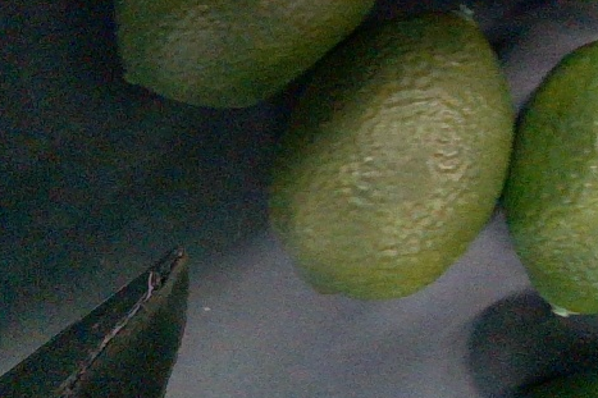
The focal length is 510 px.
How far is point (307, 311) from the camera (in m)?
0.187
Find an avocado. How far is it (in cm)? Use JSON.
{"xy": [393, 155], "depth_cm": 13.3}
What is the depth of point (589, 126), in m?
0.138
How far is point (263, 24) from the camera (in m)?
0.130
